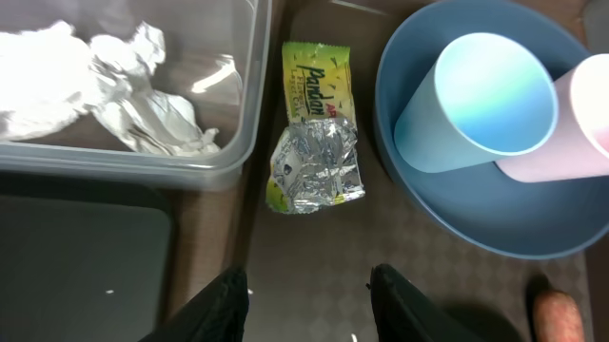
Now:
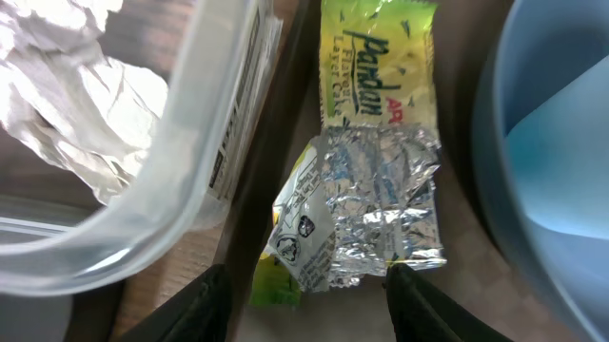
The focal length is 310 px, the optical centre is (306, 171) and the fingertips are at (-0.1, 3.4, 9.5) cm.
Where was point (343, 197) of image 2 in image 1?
[305, 164]
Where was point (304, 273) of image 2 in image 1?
[288, 191]
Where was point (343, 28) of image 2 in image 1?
[296, 64]
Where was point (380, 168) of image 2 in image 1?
[325, 145]
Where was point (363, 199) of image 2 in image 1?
[317, 165]
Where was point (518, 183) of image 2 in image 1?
[399, 150]
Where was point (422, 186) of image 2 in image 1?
[350, 153]
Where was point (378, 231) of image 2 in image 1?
[327, 181]
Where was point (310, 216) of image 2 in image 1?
[289, 164]
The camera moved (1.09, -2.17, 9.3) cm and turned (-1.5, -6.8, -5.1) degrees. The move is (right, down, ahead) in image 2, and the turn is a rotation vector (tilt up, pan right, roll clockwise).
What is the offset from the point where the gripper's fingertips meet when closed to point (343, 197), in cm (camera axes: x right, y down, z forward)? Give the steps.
Same point in image 1: (305, 164)
Lens distortion: small
With the camera's turn undone = (305, 164) rotated by (1.5, 6.8, 5.1) degrees = (343, 157)
Disparity in y = 157 - 197 = -40 px
Pixels from centre = 157 - 171 = -14 px
Depth = (focal length * move down - pixels from centre * move ahead) / disparity = (310 * (-2.17) - (-14) * 9.3) / (-40) = (-672.7 - (-130.2)) / (-40) = -542.5 / (-40) = 13.6 cm
Right of the camera = (x - centre x) * depth / focal length = (343 - 306) * 13.6 / 310 = 1.6 cm
Down from the camera = (y - centre y) * depth / focal length = (197 - 171) * 13.6 / 310 = 1.1 cm
Offset = (right, down, depth) - fingertips = (1.6, 1.1, 13.6) - (-0.1, 3.4, 9.5) = (1.7, -2.3, 4.1) cm
Between the fingers? no
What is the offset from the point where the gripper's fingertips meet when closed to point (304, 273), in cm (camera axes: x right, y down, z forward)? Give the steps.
Same point in image 1: (288, 191)
Lens distortion: small
With the camera's turn undone = (288, 191) rotated by (1.5, 6.8, 5.1) degrees = (323, 183)
Disparity in y = 183 - 273 = -90 px
Pixels from centre = 183 - 171 = 12 px
Depth = (focal length * move down - pixels from centre * move ahead) / disparity = (310 * (-2.17) - 12 * 9.3) / (-90) = (-672.7 - 111.6) / (-90) = -784.3 / (-90) = 8.7 cm
Right of the camera = (x - centre x) * depth / focal length = (304 - 306) * 8.7 / 310 = -0.1 cm
Down from the camera = (y - centre y) * depth / focal length = (273 - 171) * 8.7 / 310 = 2.9 cm
Offset = (right, down, depth) - fingertips = (-0.1, 2.9, 8.7) - (-0.1, 3.4, 9.5) = (0.0, -0.5, -0.8) cm
Between the fingers? yes
